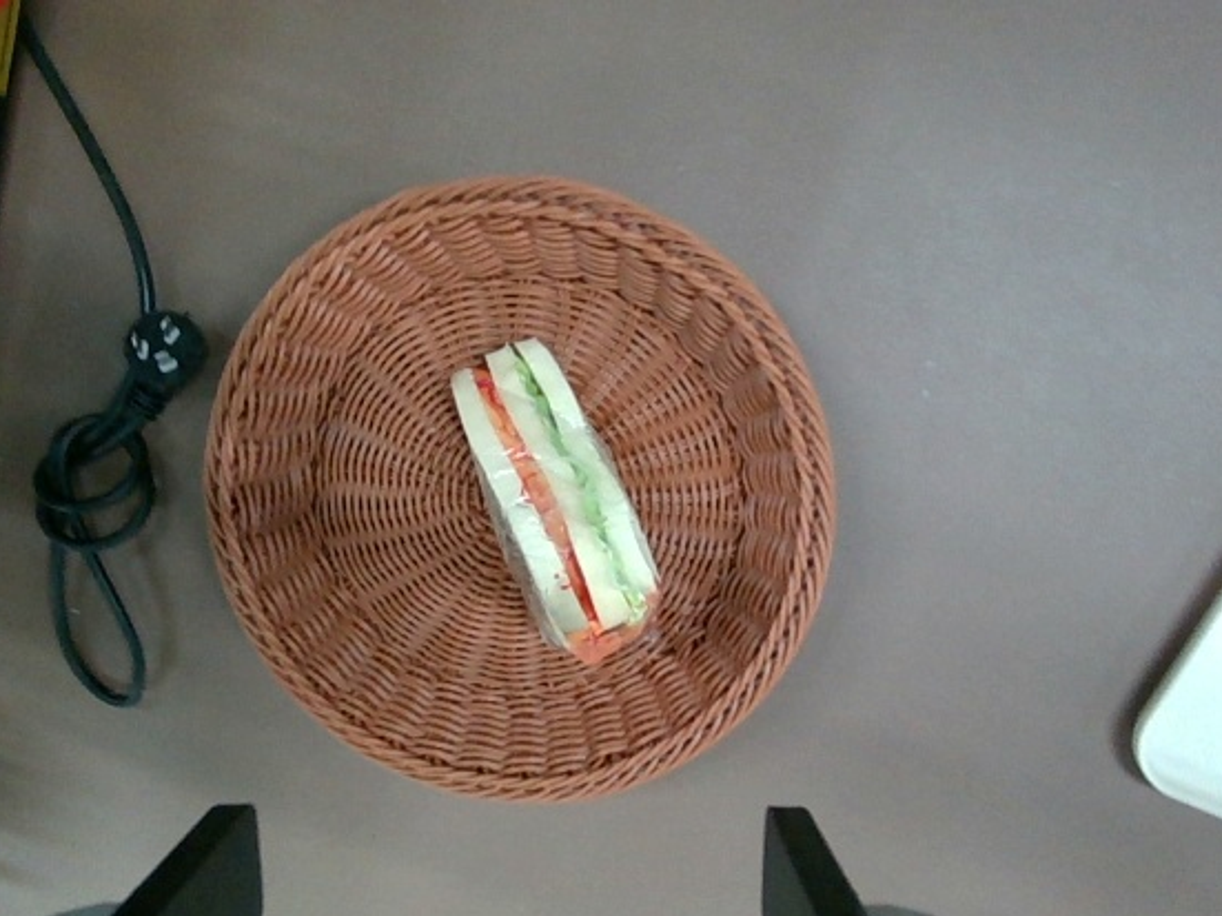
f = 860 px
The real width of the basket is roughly 289 millimeters.
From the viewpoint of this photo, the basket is 449 millimeters away.
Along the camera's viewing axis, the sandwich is 352 millimeters out.
